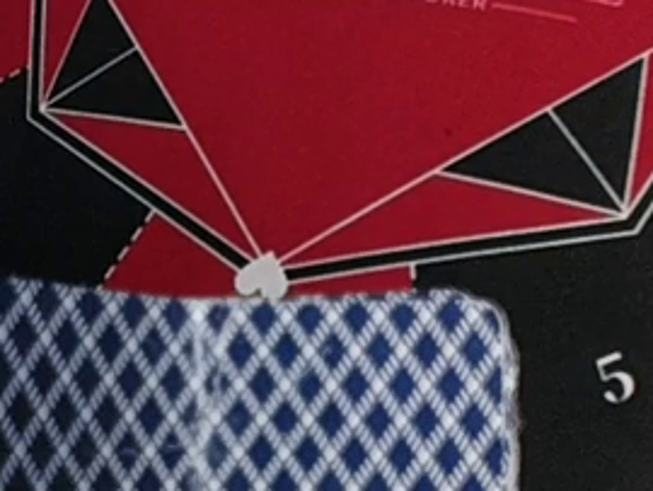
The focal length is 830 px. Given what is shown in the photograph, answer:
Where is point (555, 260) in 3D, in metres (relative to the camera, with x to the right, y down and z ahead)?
(0.068, 0.003, 0.239)

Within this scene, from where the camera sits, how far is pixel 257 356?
0.068 meters

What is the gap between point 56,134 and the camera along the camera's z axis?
28.6 cm

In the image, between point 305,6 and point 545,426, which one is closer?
point 545,426

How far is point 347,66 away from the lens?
0.274 metres

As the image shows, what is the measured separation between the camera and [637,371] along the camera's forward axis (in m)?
0.224

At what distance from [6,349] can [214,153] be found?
0.702 ft

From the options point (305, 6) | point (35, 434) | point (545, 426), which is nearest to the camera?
point (35, 434)

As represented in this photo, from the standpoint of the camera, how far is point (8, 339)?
0.200 feet

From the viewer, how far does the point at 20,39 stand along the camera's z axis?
1.001 ft

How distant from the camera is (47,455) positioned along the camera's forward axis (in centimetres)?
6.0

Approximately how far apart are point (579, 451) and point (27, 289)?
7.53 inches

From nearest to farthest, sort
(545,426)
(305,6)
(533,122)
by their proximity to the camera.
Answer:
(545,426), (533,122), (305,6)

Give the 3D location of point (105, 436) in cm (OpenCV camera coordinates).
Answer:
(-1.8, 1.5, 6.3)

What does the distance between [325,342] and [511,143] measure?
198mm

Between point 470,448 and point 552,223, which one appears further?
point 552,223

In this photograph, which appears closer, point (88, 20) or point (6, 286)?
point (6, 286)

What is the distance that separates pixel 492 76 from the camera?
26.3cm

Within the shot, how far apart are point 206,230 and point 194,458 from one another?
0.658ft

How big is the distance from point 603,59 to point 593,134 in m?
0.028

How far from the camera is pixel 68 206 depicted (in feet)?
0.899

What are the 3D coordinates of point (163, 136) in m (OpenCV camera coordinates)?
(-0.055, -0.038, 0.277)
